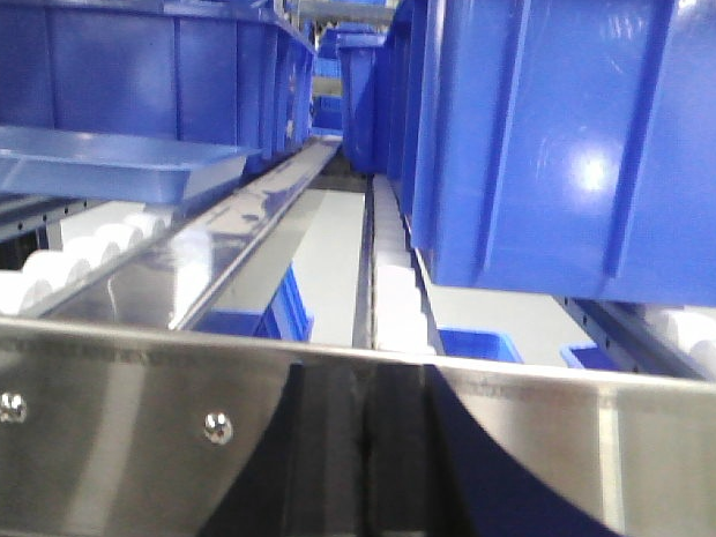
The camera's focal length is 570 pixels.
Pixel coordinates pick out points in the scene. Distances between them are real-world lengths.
From the spot at (88, 114) to the spot at (678, 52) it is 55.2 cm.
From the camera's viewpoint, the closer of the spot at (493, 501) and the spot at (88, 114) is the spot at (493, 501).
The direct distance between the spot at (395, 385) and the spot at (359, 114) works out to 61.7 cm.
Measured from the camera, the closer of the spot at (359, 114) and the spot at (395, 385) is the spot at (395, 385).
From the lens, the spot at (678, 52) is about 26.4 cm away.
Between the spot at (493, 501) and the spot at (461, 141), the distance is 23.4 cm.
In camera coordinates, the spot at (588, 111) has a depth of 27.5 cm.
